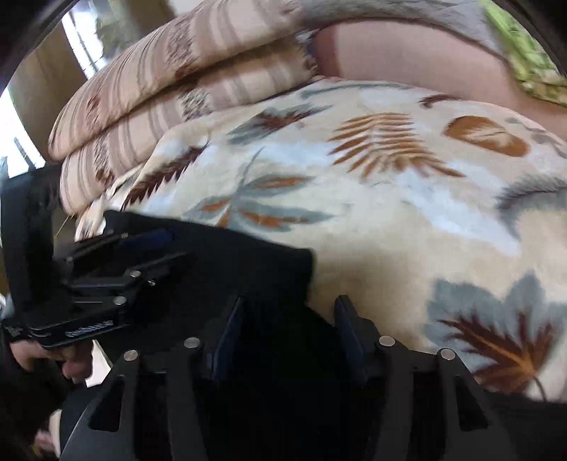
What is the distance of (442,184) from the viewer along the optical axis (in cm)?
14.9

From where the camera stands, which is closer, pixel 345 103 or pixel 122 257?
pixel 122 257

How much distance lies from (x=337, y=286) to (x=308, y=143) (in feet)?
0.542

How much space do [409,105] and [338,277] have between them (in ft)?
0.976

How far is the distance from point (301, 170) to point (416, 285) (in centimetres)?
14.3

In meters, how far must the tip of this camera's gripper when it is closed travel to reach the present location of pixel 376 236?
0.073

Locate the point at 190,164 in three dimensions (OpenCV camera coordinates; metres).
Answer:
(-0.146, -0.119, 0.284)

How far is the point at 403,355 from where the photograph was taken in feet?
0.214

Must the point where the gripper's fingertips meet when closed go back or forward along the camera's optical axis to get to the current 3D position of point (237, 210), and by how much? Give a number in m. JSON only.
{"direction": "forward", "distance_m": 0.060}

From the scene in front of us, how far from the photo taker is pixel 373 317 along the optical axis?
11.3 cm

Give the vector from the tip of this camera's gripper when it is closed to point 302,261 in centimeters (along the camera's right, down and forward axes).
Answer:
(0.8, -2.6, 1.3)

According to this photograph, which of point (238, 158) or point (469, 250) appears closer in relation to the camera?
point (469, 250)

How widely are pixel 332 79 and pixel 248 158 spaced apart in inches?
14.67

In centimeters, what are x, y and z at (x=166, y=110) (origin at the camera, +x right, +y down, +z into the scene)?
(-26.1, -28.4, 34.3)

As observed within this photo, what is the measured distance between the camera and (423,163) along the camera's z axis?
168mm

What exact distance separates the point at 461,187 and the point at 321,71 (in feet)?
1.760

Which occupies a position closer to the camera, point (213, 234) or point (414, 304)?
point (414, 304)

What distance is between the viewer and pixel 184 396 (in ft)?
0.156

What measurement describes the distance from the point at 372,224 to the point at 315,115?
0.206 m

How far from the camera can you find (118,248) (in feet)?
0.507

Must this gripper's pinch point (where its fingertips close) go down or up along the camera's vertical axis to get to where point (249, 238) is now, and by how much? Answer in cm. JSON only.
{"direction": "up", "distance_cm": 4.1}

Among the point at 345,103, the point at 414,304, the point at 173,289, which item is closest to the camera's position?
the point at 414,304

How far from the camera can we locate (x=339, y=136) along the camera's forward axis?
22.2 centimetres

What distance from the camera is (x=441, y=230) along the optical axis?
12.8cm

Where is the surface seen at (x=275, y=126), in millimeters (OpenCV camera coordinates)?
(-20, -166, 274)

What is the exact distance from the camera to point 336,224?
0.156 m

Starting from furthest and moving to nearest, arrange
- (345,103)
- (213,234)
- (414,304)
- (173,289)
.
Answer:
(345,103), (213,234), (173,289), (414,304)
